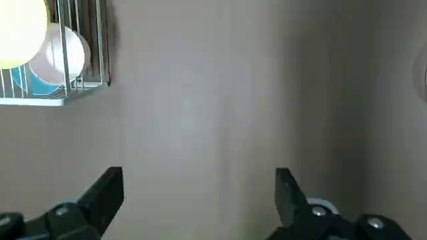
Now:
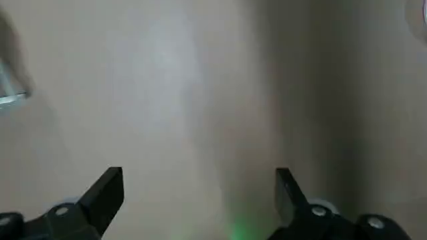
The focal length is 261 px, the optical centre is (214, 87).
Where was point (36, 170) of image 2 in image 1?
[90, 148]
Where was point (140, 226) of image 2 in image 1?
[158, 224]
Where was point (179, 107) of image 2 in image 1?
[225, 118]
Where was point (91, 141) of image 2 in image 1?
[145, 132]
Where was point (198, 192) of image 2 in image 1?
[219, 199]
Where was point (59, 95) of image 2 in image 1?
[134, 89]
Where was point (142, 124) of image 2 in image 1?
[191, 126]
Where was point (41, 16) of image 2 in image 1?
[145, 28]
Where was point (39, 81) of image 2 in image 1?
[124, 74]
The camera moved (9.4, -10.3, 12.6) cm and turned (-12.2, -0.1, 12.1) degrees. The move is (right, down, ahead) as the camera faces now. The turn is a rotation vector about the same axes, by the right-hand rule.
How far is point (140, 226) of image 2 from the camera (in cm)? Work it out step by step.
Same point in image 1: (158, 224)
Lens distortion: small
Without the rotation = (158, 224) rotated by (12.2, 0.1, -12.1) degrees = (185, 167)
Parallax in y = 167 - 226 = -59 px
Pixels from centre = 167 - 87 = 80 px
Depth = (focal length * move down - pixels from centre * move ahead) / parallax = (261 * (-10.3) - 80 * 12.6) / (-59) = (-2688.3 - 1008) / (-59) = -3696.3 / (-59) = 62.6 cm
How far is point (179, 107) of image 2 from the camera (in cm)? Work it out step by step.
Same point in image 1: (225, 118)
Lens distortion: small
Without the rotation = (225, 118) rotated by (12.2, 0.1, -12.1) degrees = (226, 60)
Parallax in x = 226 - 179 = 47 px
Pixels from centre = 226 - 214 = 12 px
Depth = (focal length * move right - pixels from centre * move ahead) / parallax = (261 * 9.4 - 12 * 12.6) / 47 = (2453.4 - 151.2) / 47 = 2302.2 / 47 = 49.0 cm
